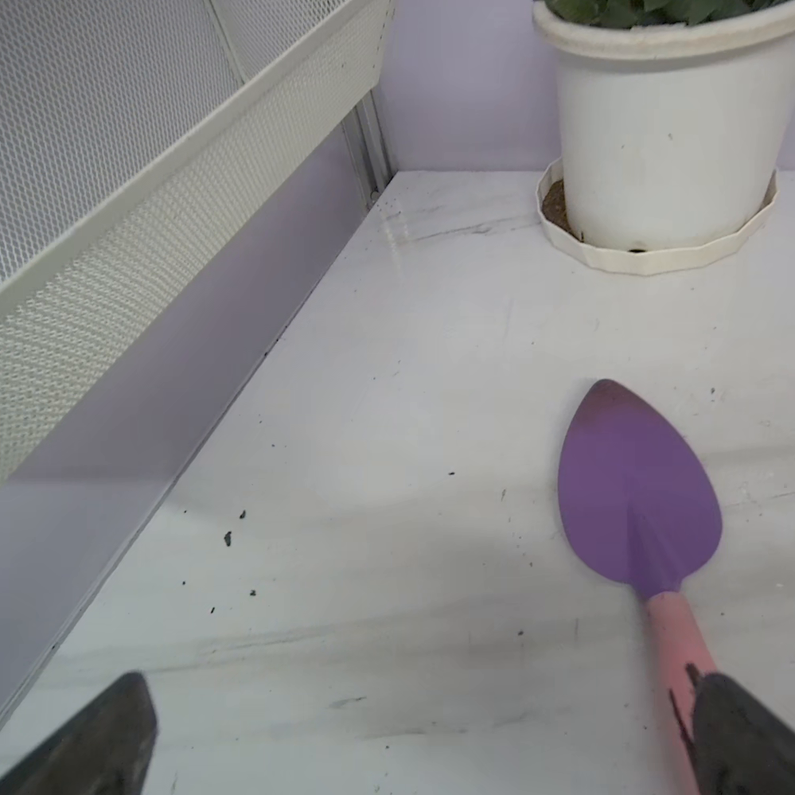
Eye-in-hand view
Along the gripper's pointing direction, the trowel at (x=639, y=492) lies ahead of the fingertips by 15.1 cm.
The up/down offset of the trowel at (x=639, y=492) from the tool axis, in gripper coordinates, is 6.7 cm down.
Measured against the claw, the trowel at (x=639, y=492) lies right.
